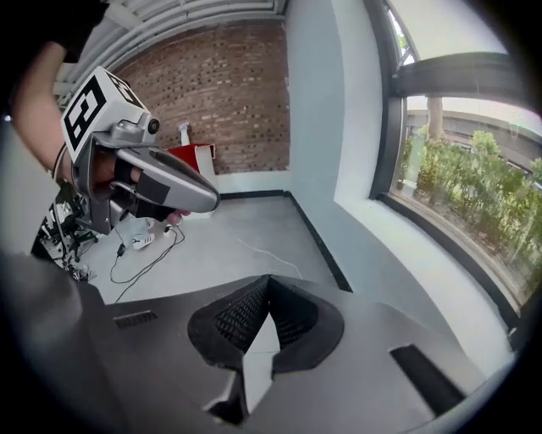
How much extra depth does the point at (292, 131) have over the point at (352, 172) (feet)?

Approx. 2.4 ft

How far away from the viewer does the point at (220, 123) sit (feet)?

Approx. 4.2 ft

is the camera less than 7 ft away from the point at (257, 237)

Yep

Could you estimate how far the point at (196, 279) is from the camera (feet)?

Approx. 2.1 ft

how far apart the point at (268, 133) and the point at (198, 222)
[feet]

Approx. 4.2 ft

